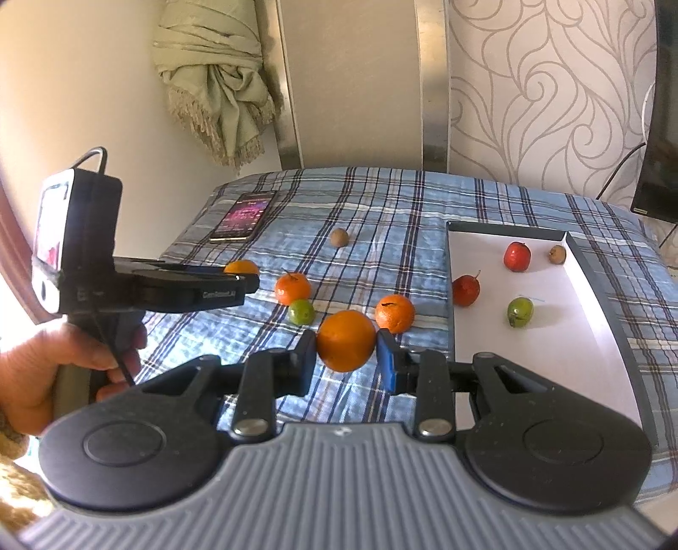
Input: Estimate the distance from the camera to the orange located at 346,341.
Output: 129 millimeters
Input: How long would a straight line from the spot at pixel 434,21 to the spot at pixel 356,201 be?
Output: 372 millimeters
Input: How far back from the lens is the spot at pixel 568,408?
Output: 52 millimeters
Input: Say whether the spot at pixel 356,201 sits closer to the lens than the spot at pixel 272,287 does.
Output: Nope
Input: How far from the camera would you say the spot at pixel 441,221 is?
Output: 450 millimeters
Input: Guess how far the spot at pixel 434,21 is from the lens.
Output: 430 millimeters
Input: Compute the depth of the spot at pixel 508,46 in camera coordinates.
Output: 453 millimeters
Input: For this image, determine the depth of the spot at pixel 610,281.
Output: 304 millimeters
